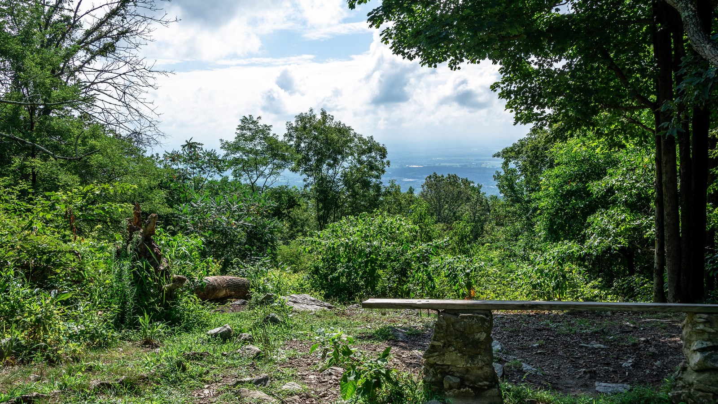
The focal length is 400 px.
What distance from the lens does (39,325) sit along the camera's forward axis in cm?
402

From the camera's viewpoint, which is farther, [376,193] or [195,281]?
[376,193]

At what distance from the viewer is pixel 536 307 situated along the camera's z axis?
3436 mm

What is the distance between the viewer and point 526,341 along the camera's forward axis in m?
5.21

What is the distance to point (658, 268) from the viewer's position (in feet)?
22.5

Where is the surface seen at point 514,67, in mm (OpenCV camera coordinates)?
(2735, -2357, 7027)

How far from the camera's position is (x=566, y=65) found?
21.6ft

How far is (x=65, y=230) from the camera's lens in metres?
6.20

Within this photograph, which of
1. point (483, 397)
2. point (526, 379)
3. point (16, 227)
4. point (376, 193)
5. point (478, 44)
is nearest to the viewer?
point (483, 397)

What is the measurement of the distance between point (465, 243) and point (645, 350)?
6962mm

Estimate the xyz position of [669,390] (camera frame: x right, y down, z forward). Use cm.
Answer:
(266, 161, 343)

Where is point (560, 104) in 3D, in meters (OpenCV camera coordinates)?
(3.43, -1.65, 6.82)

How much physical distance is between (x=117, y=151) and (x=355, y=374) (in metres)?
9.43

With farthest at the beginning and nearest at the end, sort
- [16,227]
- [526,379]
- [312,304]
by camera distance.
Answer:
[312,304] → [16,227] → [526,379]

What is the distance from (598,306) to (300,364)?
2850 millimetres

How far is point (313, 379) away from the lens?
3814 millimetres

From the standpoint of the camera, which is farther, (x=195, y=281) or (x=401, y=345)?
(x=195, y=281)

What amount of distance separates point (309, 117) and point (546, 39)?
22.0m

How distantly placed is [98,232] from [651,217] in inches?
461

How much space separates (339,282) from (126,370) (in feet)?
15.4

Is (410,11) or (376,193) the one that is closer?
(410,11)

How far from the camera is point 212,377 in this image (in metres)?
3.70

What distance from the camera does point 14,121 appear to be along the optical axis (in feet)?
27.8
